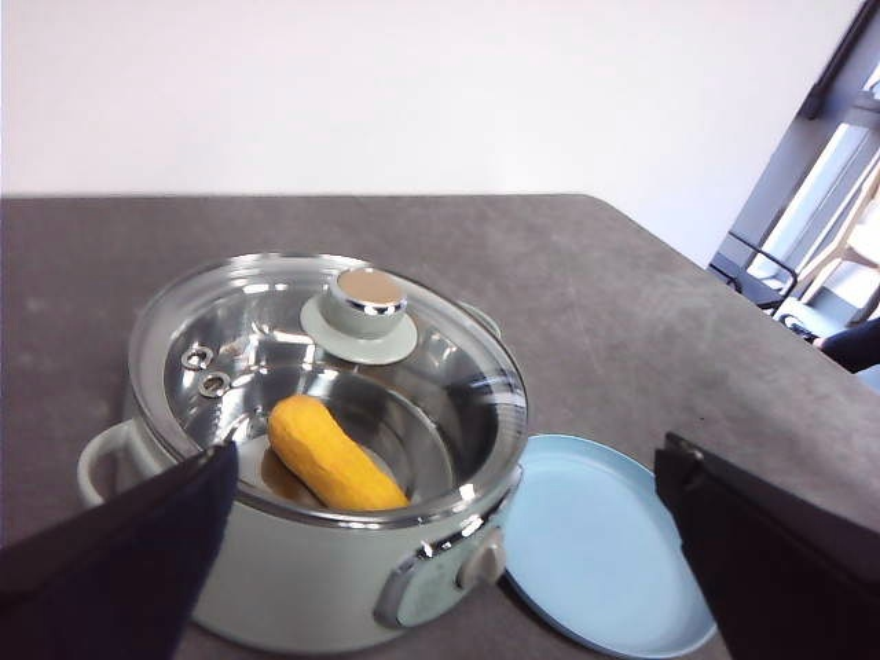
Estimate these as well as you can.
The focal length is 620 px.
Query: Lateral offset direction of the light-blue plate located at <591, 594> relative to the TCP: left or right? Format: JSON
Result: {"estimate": "right"}
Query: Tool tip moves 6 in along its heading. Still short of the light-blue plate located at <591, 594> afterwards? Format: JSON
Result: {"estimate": true}
